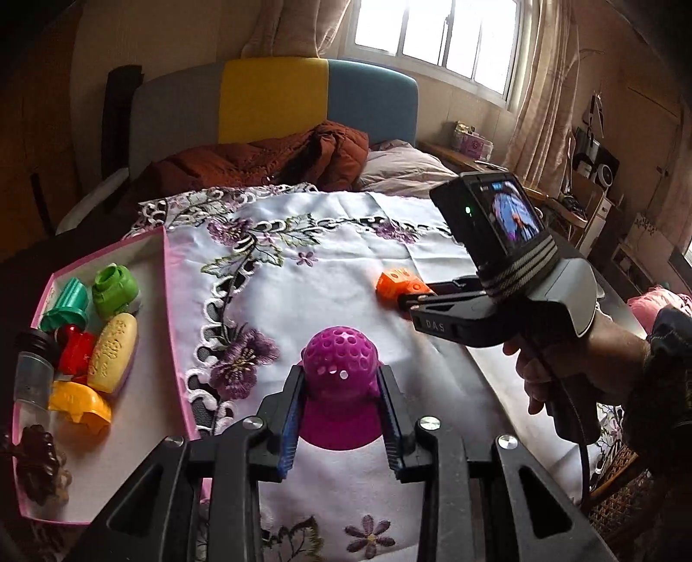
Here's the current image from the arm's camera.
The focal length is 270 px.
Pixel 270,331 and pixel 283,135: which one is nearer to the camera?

Pixel 270,331 is closer.

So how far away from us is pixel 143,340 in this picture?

7.2 inches, roughly.

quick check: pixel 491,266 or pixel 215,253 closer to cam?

Pixel 491,266, I think.

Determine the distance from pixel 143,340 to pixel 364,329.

approx 7.8 inches

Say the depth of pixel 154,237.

10.3 inches or so.

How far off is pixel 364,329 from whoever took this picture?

Maybe 9.1 inches.

